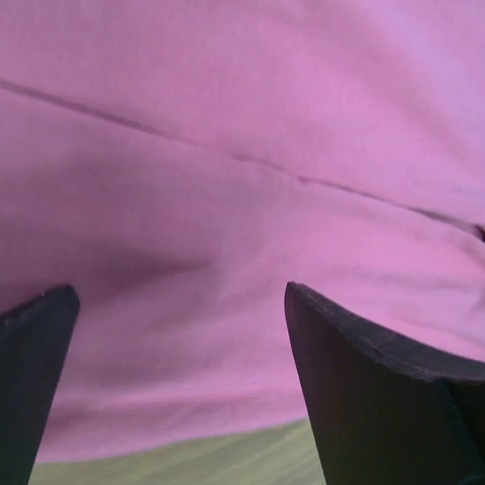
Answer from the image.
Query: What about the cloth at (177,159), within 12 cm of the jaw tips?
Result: Yes.
